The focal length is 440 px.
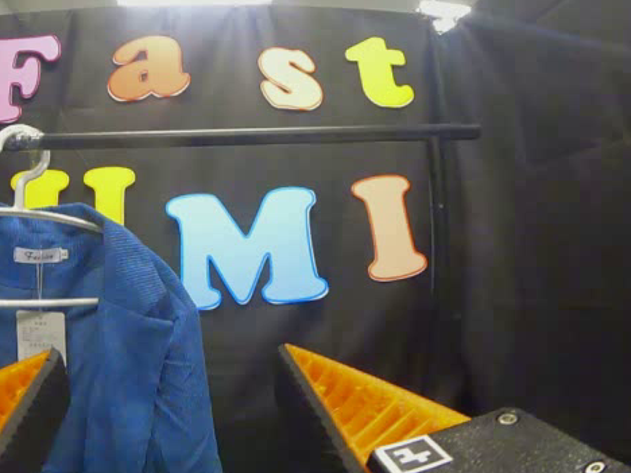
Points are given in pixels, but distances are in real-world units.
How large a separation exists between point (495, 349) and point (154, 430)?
0.771 metres

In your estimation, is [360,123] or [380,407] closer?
[380,407]

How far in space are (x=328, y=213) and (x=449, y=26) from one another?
0.810 m

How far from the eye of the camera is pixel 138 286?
1.270 feet

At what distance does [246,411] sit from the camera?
87.5 centimetres

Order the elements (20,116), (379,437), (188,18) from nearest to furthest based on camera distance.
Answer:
(379,437), (20,116), (188,18)

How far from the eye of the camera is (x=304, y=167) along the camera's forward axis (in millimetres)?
1021

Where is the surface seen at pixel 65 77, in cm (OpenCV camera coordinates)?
(-64.5, -47.1, 92.7)

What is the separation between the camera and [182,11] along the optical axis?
1073 mm

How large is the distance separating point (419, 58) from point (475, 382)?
3.304 feet

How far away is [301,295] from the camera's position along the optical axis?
951mm

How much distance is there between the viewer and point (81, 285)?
0.387 metres

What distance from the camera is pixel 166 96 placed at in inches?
39.04

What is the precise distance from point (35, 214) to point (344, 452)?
363 millimetres

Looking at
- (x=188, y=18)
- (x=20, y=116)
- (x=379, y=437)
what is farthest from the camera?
(x=188, y=18)

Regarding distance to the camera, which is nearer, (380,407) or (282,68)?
(380,407)

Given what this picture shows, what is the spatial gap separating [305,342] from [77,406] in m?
0.616

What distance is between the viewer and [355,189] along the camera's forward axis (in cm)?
102.7

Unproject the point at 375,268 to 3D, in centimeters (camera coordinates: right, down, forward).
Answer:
(14.1, 8.6, 99.5)

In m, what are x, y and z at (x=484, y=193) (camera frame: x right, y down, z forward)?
(0.416, -0.095, 0.992)

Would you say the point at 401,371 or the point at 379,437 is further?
the point at 401,371

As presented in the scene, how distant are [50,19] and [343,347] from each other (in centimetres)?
129.9

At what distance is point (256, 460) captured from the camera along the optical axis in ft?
2.833
